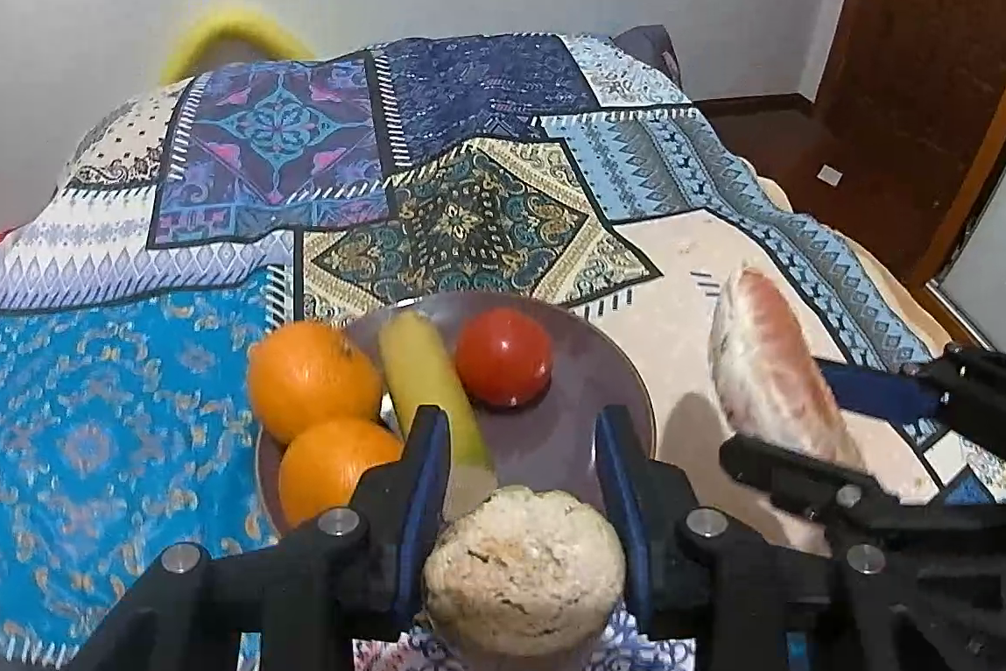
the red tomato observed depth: 25 cm
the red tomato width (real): 5 cm
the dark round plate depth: 27 cm
